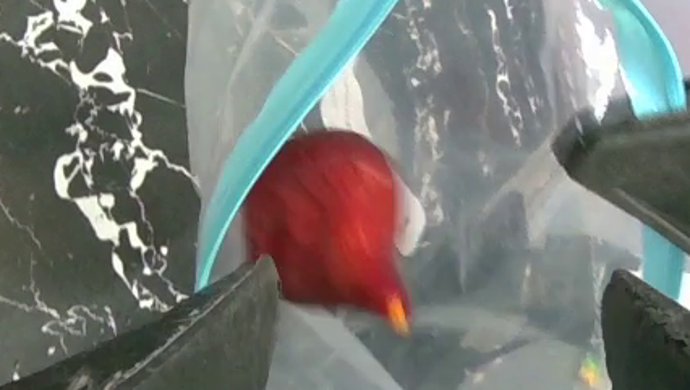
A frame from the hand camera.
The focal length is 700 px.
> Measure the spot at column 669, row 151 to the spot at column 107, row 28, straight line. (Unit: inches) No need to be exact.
11 inches
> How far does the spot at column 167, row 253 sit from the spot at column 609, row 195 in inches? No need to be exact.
11 inches
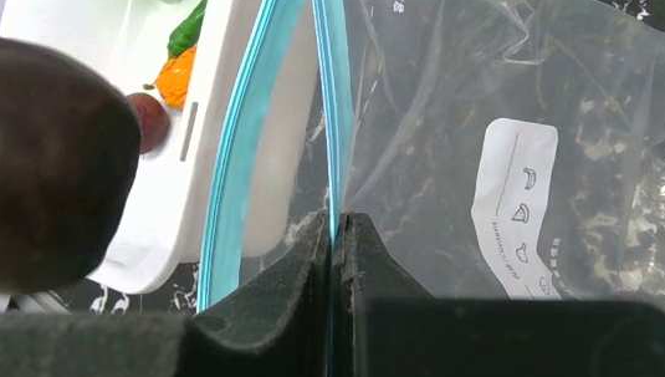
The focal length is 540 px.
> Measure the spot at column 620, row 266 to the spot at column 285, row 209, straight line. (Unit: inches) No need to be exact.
10 inches
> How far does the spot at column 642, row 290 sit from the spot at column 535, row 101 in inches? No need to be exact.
5 inches
